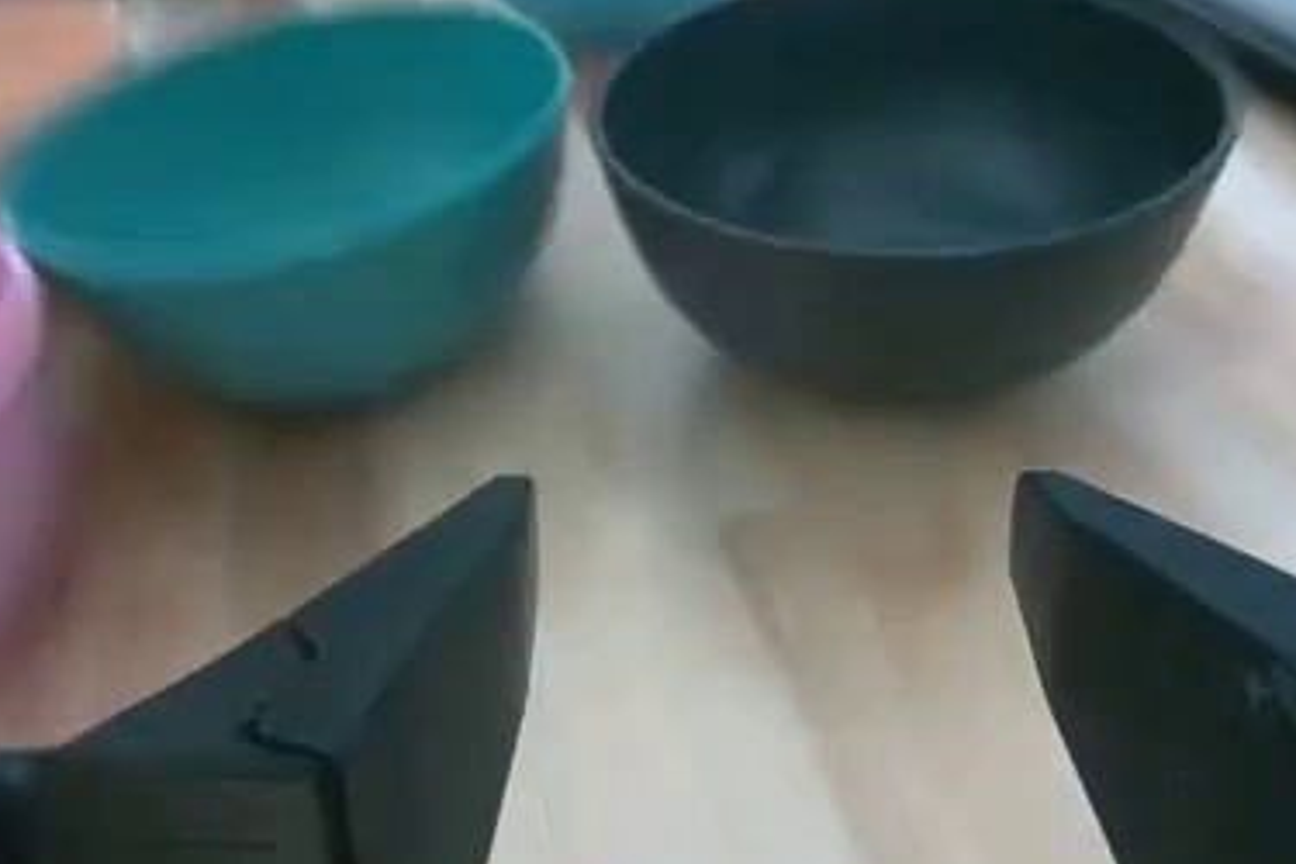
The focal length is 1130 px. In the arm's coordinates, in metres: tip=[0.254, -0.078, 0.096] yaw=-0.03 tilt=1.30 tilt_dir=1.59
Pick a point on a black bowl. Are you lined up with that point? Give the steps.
Black bowl: pixel (924, 160)
Where the gripper would land if lowered straight down: below the image
Offset right in the image ~ 0.051 m
Offset up in the image ~ 0.219 m
Image right, in the arm's axes = (cos(yaw), sin(yaw)) = (cos(-0.03), sin(-0.03)) = (1.000, -0.030)
Image up, in the arm's axes = (-sin(yaw), cos(yaw)) = (0.030, 1.000)
Move = offset right * image right + offset up * image up = 0.051 * (1.000, -0.030) + 0.219 * (0.030, 1.000) = (0.058, 0.217) m
Target = tip + move = (0.254, -0.078) + (0.058, 0.217) = (0.312, 0.139) m
Length of the move = sqrt(0.058**2 + 0.217**2) = 0.225 m
Lined up (within 0.02 m)? 0.225 >= 0.02, so no
